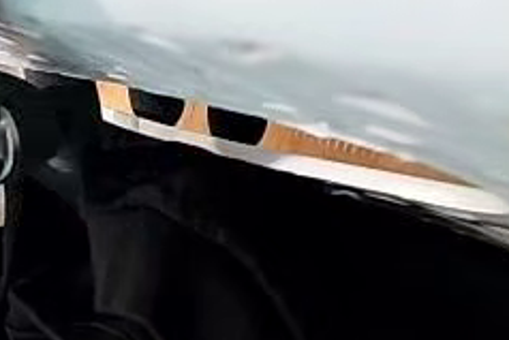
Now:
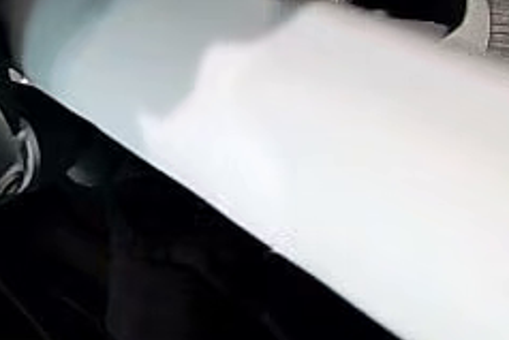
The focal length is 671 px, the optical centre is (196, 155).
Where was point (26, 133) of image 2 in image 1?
on the gripper
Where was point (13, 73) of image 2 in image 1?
on the gripper
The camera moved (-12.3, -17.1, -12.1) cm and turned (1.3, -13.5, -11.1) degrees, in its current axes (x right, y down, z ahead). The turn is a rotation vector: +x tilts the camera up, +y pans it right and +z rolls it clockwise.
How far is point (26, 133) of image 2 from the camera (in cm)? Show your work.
In image 1: it moves with the camera, so can't triangulate
Depth by eye ≈ 9.9 cm
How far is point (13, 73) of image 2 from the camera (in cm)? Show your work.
In image 1: it moves with the camera, so can't triangulate
Depth by eye ≈ 9.3 cm
